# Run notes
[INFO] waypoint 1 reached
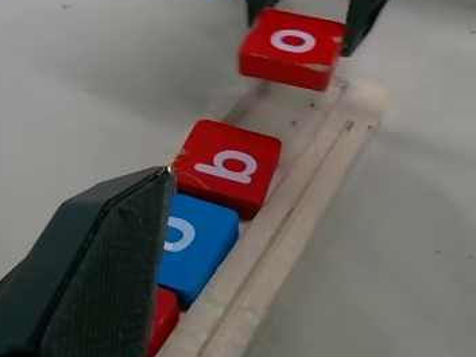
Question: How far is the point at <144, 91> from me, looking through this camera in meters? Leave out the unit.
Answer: 0.225

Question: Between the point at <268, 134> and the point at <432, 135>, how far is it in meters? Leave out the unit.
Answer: 0.065

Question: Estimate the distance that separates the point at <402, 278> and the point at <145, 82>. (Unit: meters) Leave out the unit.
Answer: 0.136

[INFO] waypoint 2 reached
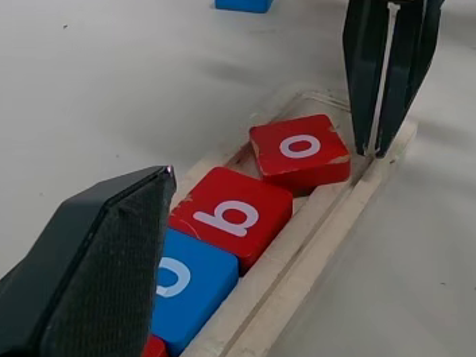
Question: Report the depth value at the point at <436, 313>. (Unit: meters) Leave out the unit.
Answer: 0.147

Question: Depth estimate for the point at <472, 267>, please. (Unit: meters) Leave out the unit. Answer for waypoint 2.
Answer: 0.159

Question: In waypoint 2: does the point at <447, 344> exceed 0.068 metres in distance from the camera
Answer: yes

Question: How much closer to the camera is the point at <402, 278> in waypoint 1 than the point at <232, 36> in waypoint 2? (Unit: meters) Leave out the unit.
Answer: 0.126

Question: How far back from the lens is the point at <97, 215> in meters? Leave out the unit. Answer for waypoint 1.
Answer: 0.077

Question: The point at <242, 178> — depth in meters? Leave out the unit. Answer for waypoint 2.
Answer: 0.180

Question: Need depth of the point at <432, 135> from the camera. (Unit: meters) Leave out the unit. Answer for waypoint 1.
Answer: 0.201

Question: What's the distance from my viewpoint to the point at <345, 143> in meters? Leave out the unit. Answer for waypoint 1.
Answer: 0.197

